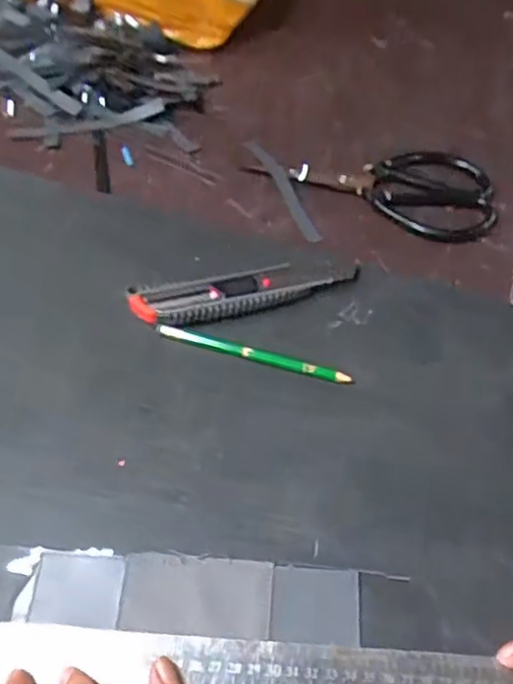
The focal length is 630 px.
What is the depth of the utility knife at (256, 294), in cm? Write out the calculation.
Edges: (130, 311), (359, 273)
Physical size parallel to the image plane ≈ 16.9 cm
Apparent size = sqrt((359 - 130)^2 + (311 - 273)^2) = 232 px
Distance from the camera = focal length * physical size / apparent size = 630 * 16.9 / 232 = 45.9 cm
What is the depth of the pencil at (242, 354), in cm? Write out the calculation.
Edges: (156, 328), (352, 381)
Physical size parallel to the image plane ≈ 14.0 cm
Apparent size = sqrt((352 - 156)^2 + (381 - 328)^2) = 203 px
Distance from the camera = focal length * physical size / apparent size = 630 * 14.0 / 203 = 43.4 cm
